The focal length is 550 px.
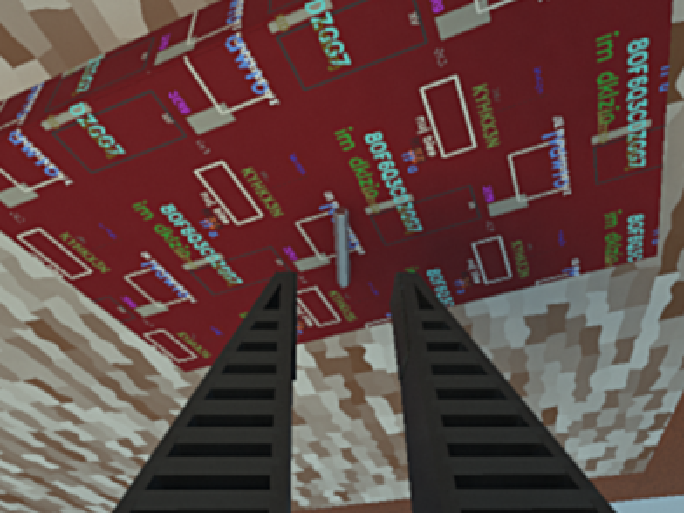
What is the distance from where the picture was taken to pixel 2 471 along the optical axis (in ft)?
1.608

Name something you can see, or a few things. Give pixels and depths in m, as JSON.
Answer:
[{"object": "book", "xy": [369, 103], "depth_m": 0.173}]

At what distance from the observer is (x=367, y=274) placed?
24.3 centimetres

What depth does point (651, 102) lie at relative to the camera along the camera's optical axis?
0.180 metres

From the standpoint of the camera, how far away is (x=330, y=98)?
17.1cm

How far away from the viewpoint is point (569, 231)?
228mm

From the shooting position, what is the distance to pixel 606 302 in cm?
32.6

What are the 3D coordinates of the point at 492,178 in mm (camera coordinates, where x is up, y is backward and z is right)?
(29, -202, 55)

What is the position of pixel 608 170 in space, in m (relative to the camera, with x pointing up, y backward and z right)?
(0.032, -0.203, 0.096)

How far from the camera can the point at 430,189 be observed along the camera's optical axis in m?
0.205

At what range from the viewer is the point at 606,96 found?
0.177 metres
